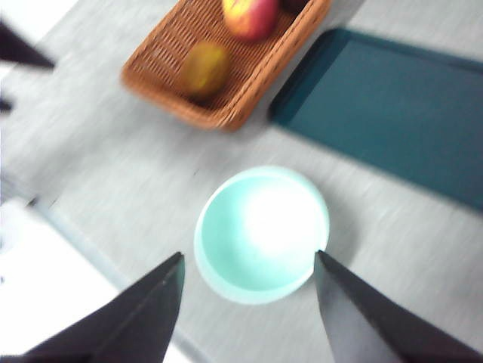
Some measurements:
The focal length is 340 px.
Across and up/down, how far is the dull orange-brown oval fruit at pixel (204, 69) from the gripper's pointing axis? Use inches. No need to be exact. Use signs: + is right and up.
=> (-2, 2)
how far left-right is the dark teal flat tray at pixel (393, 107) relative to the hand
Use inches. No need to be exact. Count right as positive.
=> 6
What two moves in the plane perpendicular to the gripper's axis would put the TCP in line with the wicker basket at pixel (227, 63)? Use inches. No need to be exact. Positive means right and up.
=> (-1, 2)
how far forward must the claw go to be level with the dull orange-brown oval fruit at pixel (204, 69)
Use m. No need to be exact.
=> 0.33
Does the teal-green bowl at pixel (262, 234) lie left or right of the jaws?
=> right
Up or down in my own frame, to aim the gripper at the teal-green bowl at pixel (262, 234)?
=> down
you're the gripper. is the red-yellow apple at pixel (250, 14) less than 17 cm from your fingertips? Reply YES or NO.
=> NO
